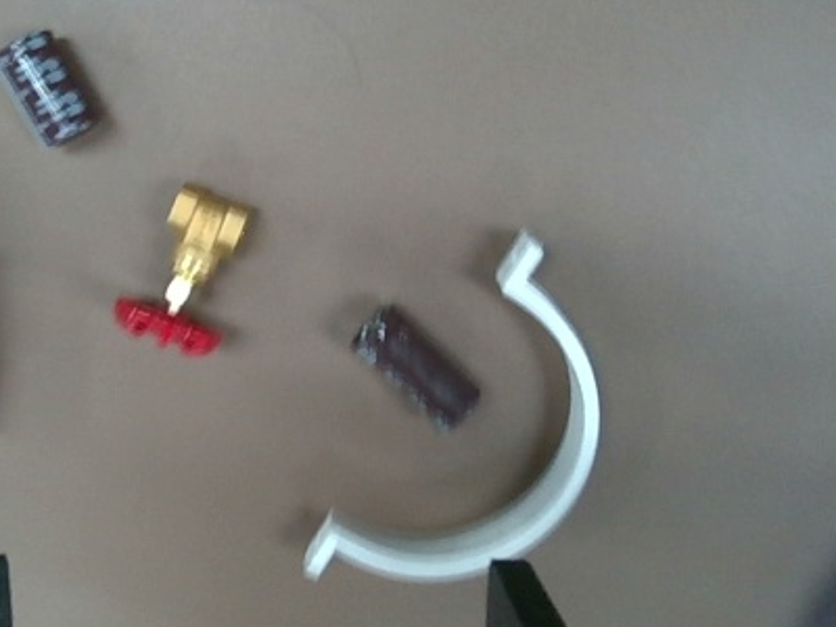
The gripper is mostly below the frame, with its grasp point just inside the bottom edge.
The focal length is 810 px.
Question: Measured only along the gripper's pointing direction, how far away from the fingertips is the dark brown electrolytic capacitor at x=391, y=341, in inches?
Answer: 9.0

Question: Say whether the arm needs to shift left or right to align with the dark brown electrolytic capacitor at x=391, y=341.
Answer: right

